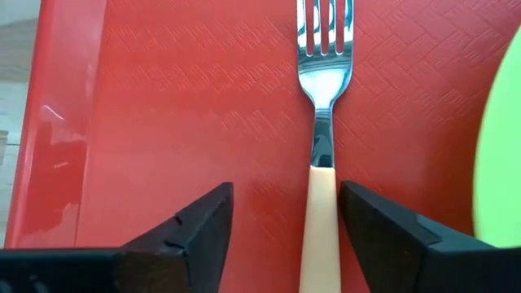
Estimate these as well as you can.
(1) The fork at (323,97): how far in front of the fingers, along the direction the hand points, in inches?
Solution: 0.7 in.
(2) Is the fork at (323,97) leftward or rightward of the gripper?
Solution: Right.
